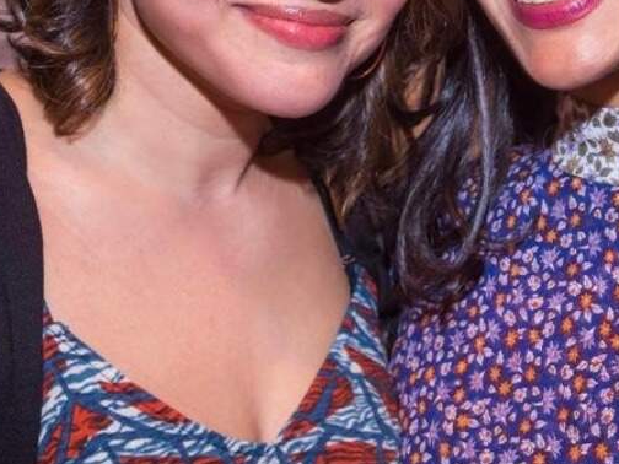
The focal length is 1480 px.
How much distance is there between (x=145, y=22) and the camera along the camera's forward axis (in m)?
1.69

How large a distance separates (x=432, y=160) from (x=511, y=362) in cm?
37

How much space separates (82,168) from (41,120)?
0.07 meters

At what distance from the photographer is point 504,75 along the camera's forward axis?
1910 mm

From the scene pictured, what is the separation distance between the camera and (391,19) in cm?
171

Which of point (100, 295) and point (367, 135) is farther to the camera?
point (367, 135)

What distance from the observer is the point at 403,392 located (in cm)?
176

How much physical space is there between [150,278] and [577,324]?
48cm

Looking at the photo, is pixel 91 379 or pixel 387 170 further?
pixel 387 170

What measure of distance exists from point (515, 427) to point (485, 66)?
517 millimetres

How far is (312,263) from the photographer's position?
186cm

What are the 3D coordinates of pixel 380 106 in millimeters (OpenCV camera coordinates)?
(94, -167, 1956)

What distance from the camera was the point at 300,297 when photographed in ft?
5.93

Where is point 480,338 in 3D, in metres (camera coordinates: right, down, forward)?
(0.20, 0.12, 1.72)

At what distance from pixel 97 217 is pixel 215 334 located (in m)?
0.19

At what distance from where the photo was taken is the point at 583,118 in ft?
5.76

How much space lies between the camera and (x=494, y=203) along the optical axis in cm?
185

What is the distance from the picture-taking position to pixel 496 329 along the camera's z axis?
5.60 ft

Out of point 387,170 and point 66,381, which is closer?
point 66,381

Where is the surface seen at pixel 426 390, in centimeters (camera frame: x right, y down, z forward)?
(14, 18, 172)
